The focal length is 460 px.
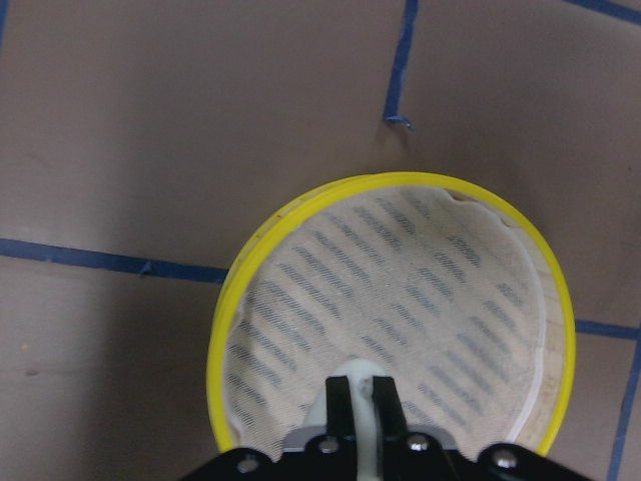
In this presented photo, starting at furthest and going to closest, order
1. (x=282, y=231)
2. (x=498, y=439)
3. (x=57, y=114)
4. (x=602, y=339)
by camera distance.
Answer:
1. (x=602, y=339)
2. (x=498, y=439)
3. (x=57, y=114)
4. (x=282, y=231)

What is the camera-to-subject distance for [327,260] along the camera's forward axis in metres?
0.273

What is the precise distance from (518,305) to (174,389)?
0.732 ft

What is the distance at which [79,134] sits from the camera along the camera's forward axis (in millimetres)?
265

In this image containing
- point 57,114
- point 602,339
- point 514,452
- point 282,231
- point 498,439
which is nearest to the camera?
point 514,452

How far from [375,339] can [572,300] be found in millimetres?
163

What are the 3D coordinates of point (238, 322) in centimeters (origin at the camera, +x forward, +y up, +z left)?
(25.9, -4.4, 4.7)

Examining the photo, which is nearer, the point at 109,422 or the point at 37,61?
the point at 37,61

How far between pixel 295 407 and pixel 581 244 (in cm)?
23.8

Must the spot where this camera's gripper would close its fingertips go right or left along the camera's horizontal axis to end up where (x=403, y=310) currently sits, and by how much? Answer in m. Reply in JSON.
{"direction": "right", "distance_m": 0.038}

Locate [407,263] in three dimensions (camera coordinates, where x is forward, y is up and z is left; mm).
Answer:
(288, -13, -52)

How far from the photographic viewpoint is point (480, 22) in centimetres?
31.4

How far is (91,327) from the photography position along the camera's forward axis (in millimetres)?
273

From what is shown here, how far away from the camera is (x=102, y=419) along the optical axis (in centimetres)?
27.8

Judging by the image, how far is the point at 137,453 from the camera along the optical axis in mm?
283

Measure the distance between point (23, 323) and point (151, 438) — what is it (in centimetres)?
10.1

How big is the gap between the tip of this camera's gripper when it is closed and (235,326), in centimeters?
11.6

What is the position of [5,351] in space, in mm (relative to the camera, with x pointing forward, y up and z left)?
(264, -62, 181)

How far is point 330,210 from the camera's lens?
0.261 m

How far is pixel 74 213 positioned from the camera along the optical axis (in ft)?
0.877

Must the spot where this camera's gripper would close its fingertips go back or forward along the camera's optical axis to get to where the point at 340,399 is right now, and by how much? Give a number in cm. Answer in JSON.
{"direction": "back", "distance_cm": 1.8}

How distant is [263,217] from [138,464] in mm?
169

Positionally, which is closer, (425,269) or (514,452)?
(514,452)

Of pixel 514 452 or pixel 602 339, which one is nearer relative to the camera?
pixel 514 452

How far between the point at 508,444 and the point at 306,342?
0.174 meters

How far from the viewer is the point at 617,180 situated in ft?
1.134

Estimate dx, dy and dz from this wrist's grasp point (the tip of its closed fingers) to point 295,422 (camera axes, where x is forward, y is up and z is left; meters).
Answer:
(0.088, -0.039, 0.027)
